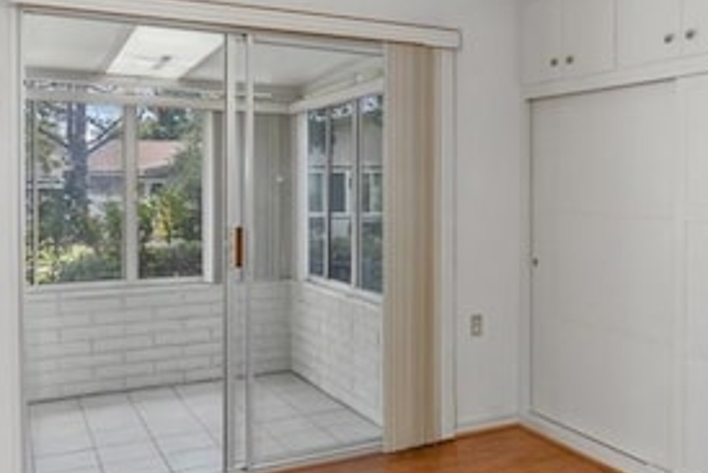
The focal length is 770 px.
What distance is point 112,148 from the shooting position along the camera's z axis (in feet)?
12.3

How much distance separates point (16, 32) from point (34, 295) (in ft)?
3.70

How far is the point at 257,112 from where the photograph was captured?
3863 mm

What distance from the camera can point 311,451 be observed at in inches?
161

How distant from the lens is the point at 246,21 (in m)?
3.68

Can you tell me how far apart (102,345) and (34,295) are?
552 mm

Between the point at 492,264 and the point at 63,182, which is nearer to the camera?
the point at 63,182

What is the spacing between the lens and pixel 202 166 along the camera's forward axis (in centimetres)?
385

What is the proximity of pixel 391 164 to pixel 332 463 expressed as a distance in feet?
5.10

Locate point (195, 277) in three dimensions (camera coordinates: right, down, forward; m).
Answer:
(-0.75, 0.19, 3.95)

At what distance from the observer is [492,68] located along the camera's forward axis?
433 cm

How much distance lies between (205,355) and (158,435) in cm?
51

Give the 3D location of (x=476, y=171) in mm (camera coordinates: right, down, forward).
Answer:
(713, -371, 4323)

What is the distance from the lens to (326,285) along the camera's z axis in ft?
13.8

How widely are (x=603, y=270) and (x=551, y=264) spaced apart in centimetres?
44

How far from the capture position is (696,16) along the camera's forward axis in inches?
124

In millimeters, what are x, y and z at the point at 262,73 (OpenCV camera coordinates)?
(-430, -807, 3852)

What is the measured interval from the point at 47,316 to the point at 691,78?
3.06m

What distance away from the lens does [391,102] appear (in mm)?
4037

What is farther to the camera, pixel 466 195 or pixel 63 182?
pixel 466 195

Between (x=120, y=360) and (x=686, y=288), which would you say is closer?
(x=686, y=288)
